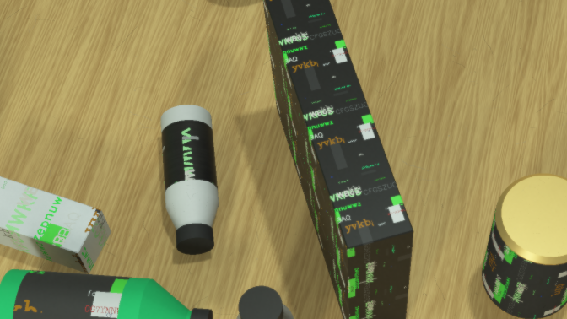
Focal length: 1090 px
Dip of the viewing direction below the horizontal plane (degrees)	59 deg
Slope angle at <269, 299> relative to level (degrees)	0 deg
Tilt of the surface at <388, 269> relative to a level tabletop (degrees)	90 deg
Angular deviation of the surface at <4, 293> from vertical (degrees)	85 deg
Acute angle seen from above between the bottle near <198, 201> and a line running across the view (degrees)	84 deg
